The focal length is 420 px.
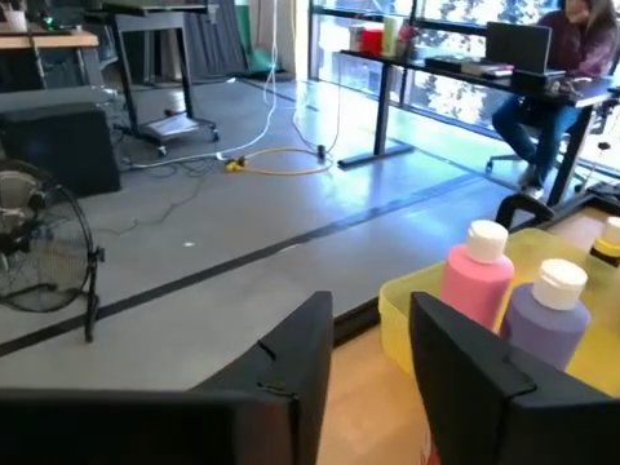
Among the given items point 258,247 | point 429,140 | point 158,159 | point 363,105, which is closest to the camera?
point 258,247

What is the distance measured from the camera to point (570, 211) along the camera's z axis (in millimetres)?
662

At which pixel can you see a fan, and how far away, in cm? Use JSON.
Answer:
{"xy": [23, 239], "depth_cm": 146.8}

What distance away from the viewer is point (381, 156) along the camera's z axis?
3.203m

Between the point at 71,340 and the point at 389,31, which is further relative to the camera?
the point at 389,31

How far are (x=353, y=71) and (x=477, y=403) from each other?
4853 millimetres

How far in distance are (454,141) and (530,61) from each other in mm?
1509

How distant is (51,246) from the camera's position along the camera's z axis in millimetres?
1491

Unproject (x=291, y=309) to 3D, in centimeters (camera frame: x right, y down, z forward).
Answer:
(-7.5, 31.3, 170.8)

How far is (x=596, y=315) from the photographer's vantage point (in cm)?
45.1

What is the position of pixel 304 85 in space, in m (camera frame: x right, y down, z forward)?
(-0.066, -1.756, 5.034)

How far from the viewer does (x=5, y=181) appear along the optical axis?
1440 mm

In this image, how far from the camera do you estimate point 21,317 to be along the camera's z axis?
1.621m

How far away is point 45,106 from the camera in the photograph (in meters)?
2.303

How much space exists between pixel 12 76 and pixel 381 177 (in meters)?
2.219

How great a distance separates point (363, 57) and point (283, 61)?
2927 millimetres

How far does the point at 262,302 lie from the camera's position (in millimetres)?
1733

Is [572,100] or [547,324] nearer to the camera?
[547,324]
